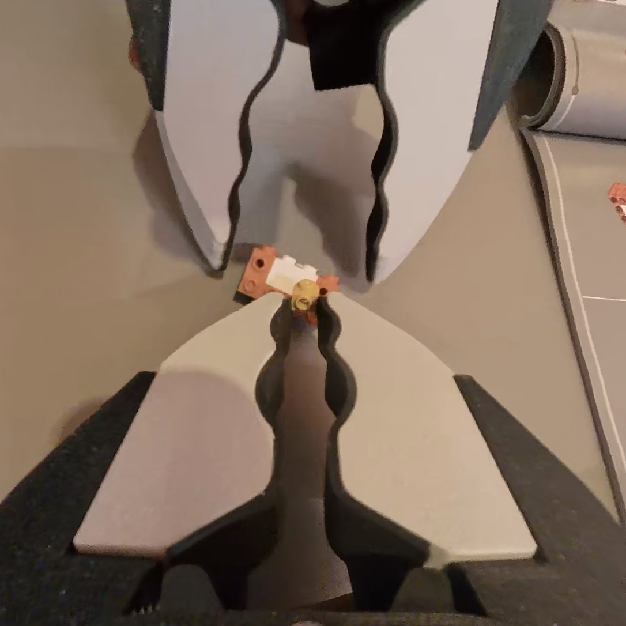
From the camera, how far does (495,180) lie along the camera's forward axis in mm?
225

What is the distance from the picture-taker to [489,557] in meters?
0.06

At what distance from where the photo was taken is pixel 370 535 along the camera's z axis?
6.8 centimetres

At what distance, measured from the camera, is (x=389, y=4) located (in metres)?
0.13

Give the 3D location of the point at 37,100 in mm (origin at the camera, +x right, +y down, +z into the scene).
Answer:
(-118, -90, 200)

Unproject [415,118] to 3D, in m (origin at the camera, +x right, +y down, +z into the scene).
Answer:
(0.028, -0.053, 0.131)

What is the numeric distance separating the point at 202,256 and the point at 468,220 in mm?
118

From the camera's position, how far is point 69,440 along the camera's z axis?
0.08 metres

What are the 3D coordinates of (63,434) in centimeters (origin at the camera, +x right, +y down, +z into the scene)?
(-8.0, 3.9, 14.5)

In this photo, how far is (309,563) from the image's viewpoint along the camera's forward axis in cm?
14.0

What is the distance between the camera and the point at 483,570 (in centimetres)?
6.1

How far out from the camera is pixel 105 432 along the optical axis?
79 millimetres

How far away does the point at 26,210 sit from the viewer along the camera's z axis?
0.579 feet
